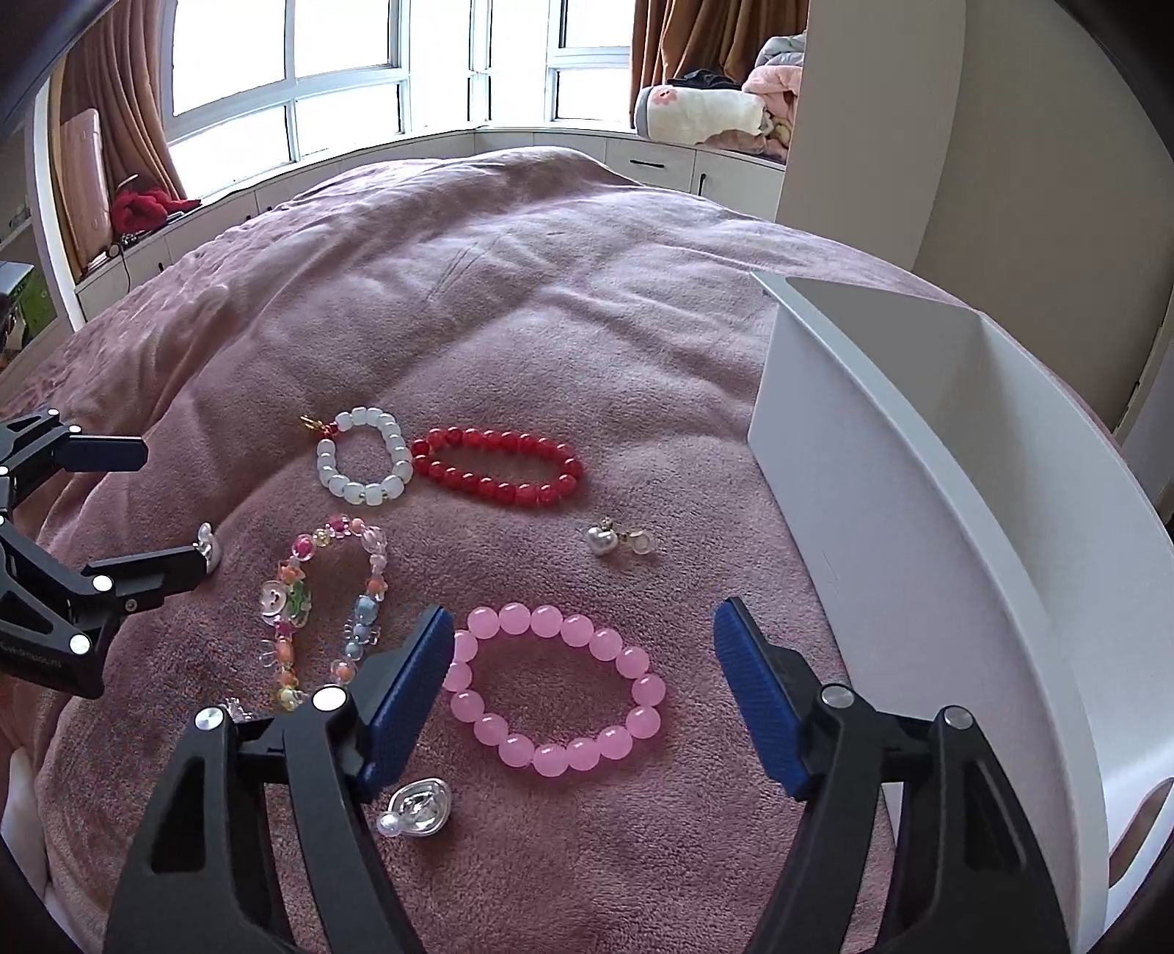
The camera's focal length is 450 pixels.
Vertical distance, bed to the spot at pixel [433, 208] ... 2.9 cm
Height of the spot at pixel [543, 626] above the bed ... 0.0 cm
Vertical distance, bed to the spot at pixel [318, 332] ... 1.6 cm
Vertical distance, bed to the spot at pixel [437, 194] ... 3.9 cm
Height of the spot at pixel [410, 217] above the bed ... 2.8 cm
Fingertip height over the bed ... 3.4 cm
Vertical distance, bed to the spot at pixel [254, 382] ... 1.7 cm
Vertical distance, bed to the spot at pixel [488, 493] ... 0.0 cm
